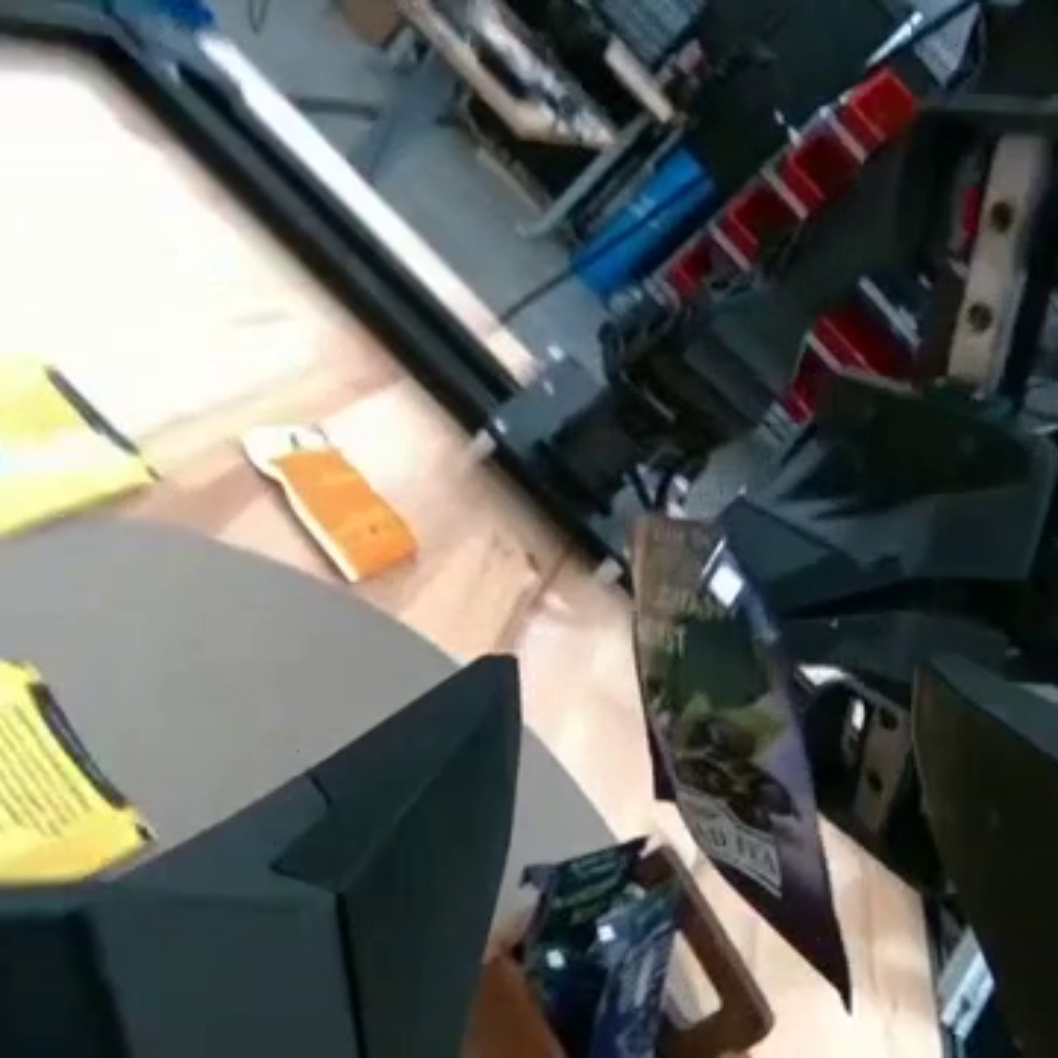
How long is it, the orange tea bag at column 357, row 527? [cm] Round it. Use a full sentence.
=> The actual length of the orange tea bag at column 357, row 527 is close to 8 centimeters.
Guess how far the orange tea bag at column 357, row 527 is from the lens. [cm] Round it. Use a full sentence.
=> The distance from the camera to the orange tea bag at column 357, row 527 is 43 centimeters.
